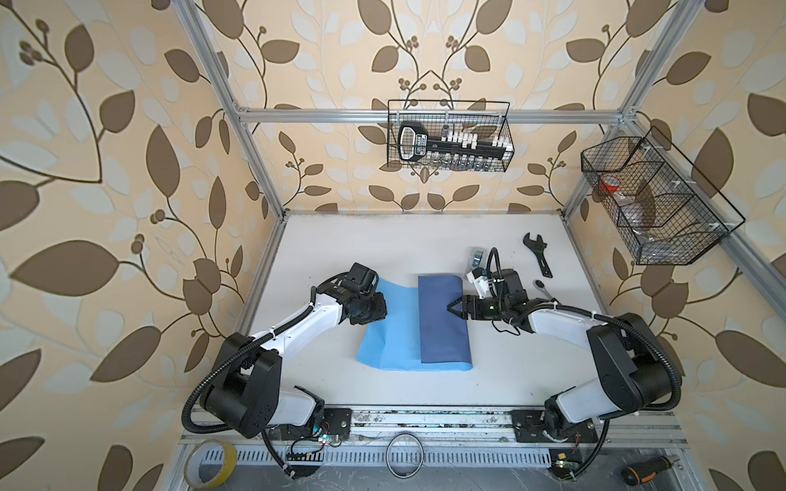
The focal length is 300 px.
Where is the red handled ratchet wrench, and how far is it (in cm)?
(538, 284), 100.2 cm
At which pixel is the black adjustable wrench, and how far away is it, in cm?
(537, 245), 111.0 cm
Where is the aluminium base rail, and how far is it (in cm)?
(384, 434), 74.4 cm
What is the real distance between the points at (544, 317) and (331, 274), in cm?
54.2
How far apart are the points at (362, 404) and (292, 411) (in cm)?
25.7
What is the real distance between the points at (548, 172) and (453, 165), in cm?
44.3
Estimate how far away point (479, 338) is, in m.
0.905
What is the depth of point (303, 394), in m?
0.648
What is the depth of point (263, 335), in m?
0.462
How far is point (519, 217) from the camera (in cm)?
121.1
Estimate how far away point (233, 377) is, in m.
0.463
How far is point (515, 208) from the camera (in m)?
1.251
